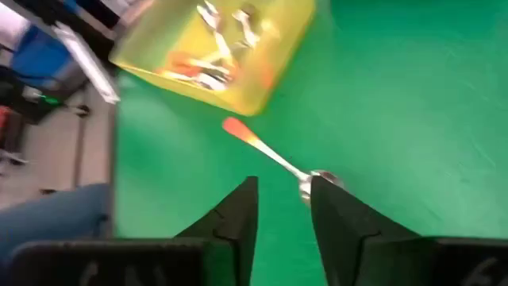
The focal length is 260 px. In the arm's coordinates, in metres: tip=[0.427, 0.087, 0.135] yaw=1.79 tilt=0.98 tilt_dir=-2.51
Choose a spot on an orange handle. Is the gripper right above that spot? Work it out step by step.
Orange handle: pixel (240, 132)
Spot straight below the gripper: (351, 234)
Error right in the image ≈ -0.104 m
Error up in the image ≈ 0.123 m
Image right, in the arm's axes = (cos(yaw), sin(yaw)) = (cos(1.79), sin(1.79)) = (-0.217, 0.976)
Image up, in the arm's axes = (-sin(yaw), cos(yaw)) = (-0.976, -0.217)
Move = error right · image right + error up · image up = -0.104 · (-0.217, 0.976) + 0.123 · (-0.976, -0.217) = (-0.097, -0.128) m
Goal = tip + move = (0.427, 0.087) + (-0.097, -0.128) = (0.330, -0.041) m
Length of the move = √((-0.097)² + (-0.128)²) = 0.161 m
Lined up (within 0.02 m)? 0.161 ≥ 0.02, so no
